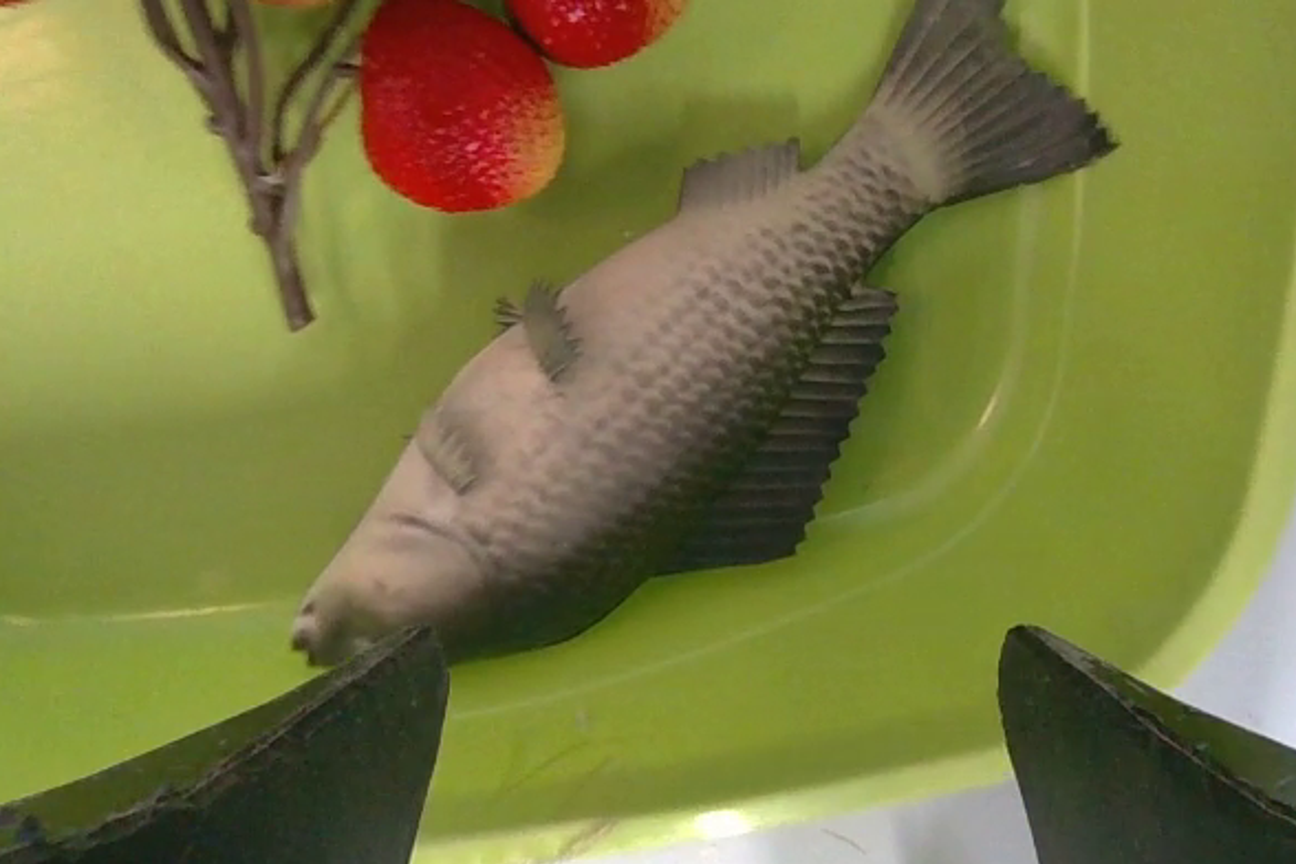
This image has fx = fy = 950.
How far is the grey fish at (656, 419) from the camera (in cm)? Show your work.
Real size: about 19.8 cm
Edges: (317, 664), (1087, 109)
Size in pixels = sqrt((1087 - 317)^2 + (664 - 109)^2) = 949 px
Distance from the camera = focal length * real size / size in pixels = 950 * 19.8 / 949 = 19.8 cm
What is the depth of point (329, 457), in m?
0.233
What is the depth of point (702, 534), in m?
0.212
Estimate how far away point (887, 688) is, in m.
0.196
